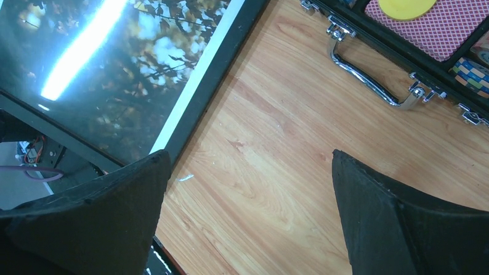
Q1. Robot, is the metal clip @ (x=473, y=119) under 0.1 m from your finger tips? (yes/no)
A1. no

